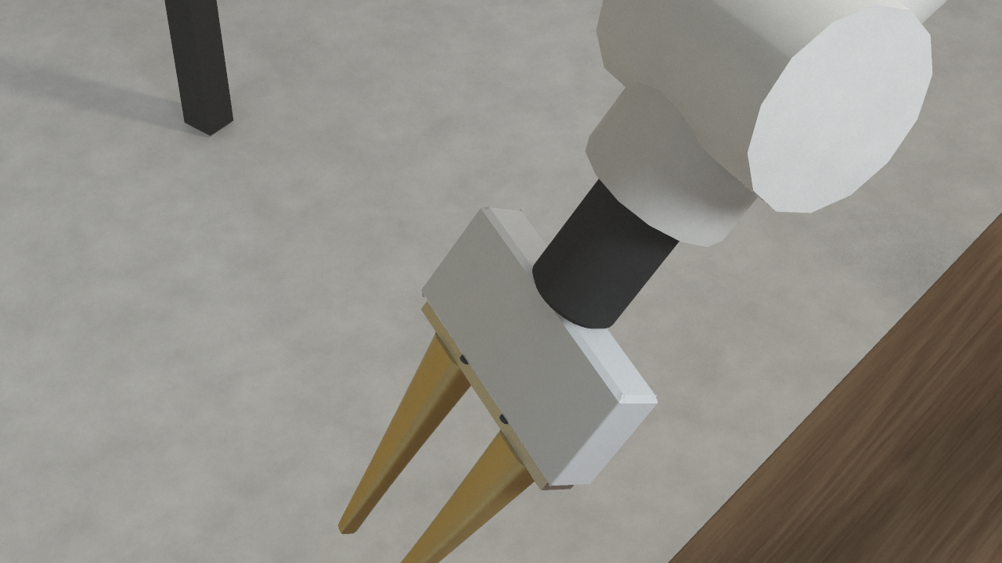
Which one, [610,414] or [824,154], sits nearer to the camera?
[824,154]

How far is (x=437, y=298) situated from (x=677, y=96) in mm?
167

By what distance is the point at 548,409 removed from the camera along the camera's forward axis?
774 millimetres

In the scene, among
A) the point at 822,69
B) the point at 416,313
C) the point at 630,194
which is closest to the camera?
the point at 822,69

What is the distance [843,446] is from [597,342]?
445mm

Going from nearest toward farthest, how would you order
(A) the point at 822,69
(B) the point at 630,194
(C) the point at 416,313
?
(A) the point at 822,69 → (B) the point at 630,194 → (C) the point at 416,313

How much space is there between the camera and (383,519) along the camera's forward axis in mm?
1972

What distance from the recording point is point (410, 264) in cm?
227.4

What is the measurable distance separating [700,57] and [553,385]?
0.513ft

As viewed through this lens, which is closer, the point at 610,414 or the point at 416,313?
the point at 610,414

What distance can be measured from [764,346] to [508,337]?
54.91 inches

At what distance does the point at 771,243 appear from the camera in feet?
7.505

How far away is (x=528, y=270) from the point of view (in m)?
0.786

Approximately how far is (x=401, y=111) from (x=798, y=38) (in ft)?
6.104

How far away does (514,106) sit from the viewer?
2.508m

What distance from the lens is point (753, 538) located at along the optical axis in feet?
3.675

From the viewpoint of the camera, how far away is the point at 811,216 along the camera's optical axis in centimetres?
232.3

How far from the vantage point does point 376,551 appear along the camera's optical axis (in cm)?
193.9

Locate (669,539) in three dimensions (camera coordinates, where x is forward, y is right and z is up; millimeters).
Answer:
(1942, 170, -261)

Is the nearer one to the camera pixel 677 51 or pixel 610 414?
pixel 677 51

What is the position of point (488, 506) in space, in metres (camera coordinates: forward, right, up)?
(0.804, -0.005, -0.094)

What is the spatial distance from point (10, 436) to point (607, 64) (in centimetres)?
146.7

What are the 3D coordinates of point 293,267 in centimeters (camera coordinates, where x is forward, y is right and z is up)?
(227.5, -24.5, 1.7)
